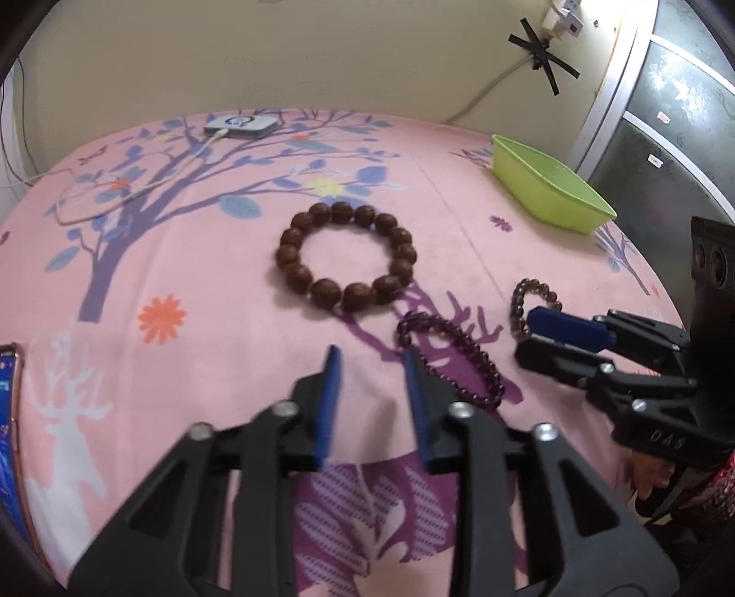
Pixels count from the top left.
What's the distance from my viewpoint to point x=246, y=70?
11.9 inches.

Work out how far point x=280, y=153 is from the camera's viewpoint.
10.6 inches.

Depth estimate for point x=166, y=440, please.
3.5 inches.

